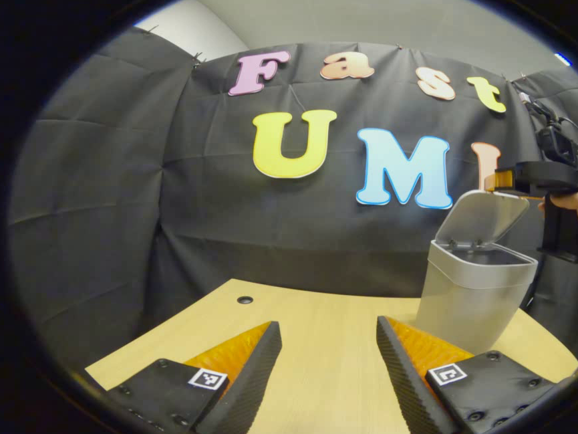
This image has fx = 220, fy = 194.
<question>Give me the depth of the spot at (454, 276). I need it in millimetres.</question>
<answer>290 millimetres</answer>
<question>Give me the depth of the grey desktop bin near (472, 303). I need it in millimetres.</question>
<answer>249 millimetres</answer>
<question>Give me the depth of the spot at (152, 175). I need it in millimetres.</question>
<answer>891 millimetres</answer>
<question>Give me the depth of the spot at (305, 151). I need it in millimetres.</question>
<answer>759 millimetres</answer>
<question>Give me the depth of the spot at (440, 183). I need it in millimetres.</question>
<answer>611 millimetres</answer>
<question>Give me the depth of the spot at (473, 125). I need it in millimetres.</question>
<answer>539 millimetres</answer>
